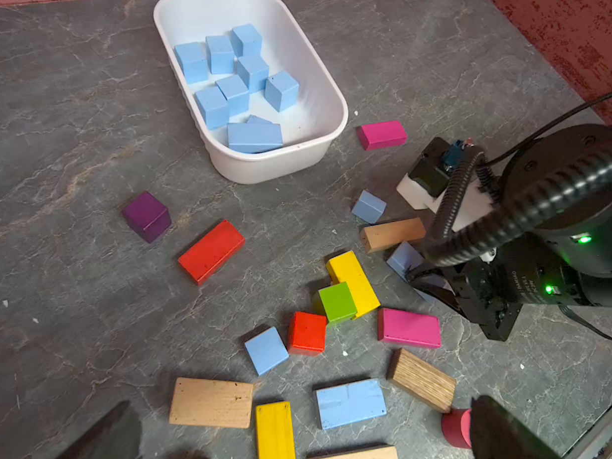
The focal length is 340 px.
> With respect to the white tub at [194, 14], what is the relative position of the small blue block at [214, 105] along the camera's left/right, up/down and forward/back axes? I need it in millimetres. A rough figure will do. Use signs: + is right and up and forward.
[36, -122, -41]
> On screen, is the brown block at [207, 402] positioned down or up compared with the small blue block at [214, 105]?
down
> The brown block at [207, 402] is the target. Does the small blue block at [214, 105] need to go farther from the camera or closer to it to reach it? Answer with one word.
closer
